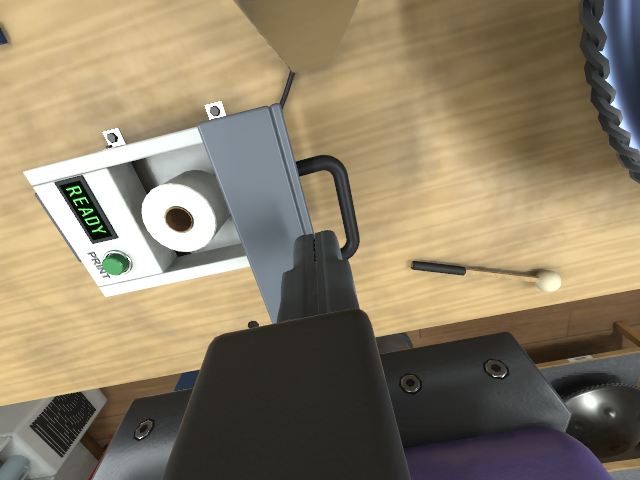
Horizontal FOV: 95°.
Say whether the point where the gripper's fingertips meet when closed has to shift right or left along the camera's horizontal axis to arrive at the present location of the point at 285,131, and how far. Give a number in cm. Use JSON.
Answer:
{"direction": "left", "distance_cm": 1.9}

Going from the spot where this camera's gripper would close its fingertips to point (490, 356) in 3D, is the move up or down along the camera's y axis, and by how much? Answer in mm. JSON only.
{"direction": "down", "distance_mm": 17}

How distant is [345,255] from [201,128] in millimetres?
123

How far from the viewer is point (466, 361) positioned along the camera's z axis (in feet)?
0.210

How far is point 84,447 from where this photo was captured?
6.338 ft

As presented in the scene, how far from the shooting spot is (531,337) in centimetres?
166.4

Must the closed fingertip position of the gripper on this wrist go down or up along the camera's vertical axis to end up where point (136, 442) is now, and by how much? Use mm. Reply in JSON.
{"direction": "down", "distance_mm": 37}

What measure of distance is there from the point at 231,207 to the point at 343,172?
7.4cm

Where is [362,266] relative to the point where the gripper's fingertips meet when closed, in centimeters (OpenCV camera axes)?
(6.6, 3.3, 29.8)

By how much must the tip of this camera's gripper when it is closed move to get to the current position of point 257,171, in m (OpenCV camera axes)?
(-0.036, -0.047, 0.011)

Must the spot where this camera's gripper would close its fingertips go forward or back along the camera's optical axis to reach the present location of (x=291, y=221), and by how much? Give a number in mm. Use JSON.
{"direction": "forward", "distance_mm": 27}

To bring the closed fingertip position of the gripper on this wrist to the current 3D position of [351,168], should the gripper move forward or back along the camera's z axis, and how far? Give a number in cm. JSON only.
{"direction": "forward", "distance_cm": 23.4}

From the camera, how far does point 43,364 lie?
534 mm

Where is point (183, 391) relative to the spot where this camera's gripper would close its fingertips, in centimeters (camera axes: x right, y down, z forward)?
(-3.4, 3.0, -8.4)

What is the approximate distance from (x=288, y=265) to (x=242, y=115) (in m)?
0.094

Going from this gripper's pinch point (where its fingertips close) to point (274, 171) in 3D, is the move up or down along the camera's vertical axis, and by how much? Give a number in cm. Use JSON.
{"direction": "up", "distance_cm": 4.7}

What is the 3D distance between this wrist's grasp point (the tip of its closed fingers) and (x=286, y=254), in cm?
4.1

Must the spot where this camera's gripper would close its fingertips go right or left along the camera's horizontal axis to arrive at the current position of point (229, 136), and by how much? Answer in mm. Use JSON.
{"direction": "left", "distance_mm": 49}

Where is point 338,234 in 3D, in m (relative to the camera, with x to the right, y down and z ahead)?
(0.027, -0.008, 0.433)

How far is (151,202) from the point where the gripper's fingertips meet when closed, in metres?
0.199
